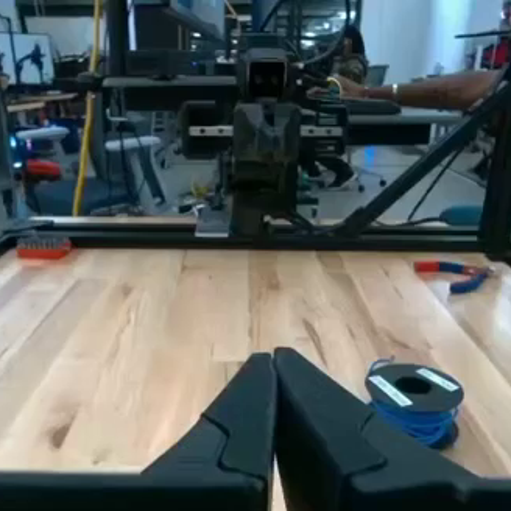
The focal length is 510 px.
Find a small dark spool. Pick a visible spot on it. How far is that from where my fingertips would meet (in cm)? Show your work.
Where the fingertips would meet: pixel (278, 373), depth ≈ 11.0 cm
Small dark spool: pixel (433, 399), depth ≈ 34.8 cm
Forward = object depth - fingertip depth = 34.8 - 11.0 = 23.8 cm
Right of the fingertips ≈ 13.0 cm
Down from the fingertips ≈ 6.0 cm
Straight-line distance = sqrt(forward^2 + right^2 + down^2) = sqrt(23.8^2 + 13.0^2 + 6.0^2) = 27.8 cm
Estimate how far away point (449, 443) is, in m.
0.349
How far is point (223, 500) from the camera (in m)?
0.034
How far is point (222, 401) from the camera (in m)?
0.077
